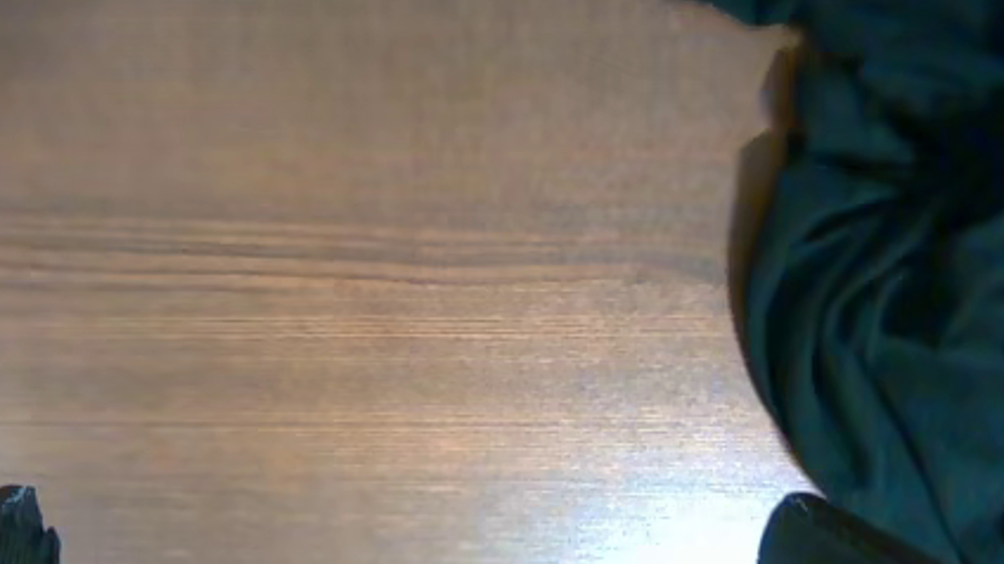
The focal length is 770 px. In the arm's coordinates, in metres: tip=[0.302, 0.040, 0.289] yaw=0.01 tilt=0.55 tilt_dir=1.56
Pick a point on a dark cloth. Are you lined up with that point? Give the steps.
Dark cloth: pixel (908, 240)
Spot straight below the gripper: (396, 391)
Error right in the image ~ 0.244 m
Error up in the image ~ 0.075 m
Image right, in the arm's axes = (cos(yaw), sin(yaw)) = (cos(0.01), sin(0.01)) = (1.000, 0.010)
Image up, in the arm's axes = (-sin(yaw), cos(yaw)) = (-0.010, 1.000)
Move = error right * image right + error up * image up = 0.244 * (1.000, 0.010) + 0.075 * (-0.010, 1.000) = (0.243, 0.077) m
Goal = tip + move = (0.302, 0.040) + (0.243, 0.077) = (0.545, 0.117) m
Distance to move = sqrt(0.243**2 + 0.077**2) = 0.255 m
Lined up (within 0.02 m)? 0.255 >= 0.02, so no
